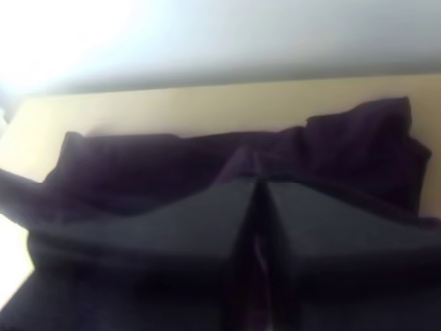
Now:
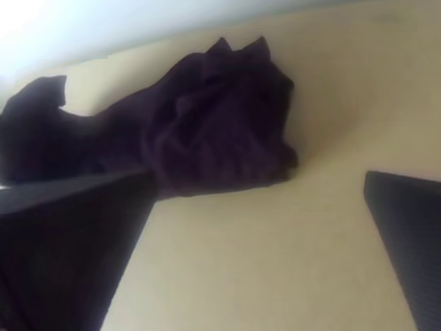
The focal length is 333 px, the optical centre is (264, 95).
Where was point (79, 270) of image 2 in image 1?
on the gripper
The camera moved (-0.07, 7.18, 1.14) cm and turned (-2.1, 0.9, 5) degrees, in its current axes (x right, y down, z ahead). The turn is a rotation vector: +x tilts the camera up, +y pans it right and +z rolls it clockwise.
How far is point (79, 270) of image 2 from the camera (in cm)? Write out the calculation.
Same point in image 1: it moves with the camera, so can't triangulate
Depth ≈ 6.2 cm
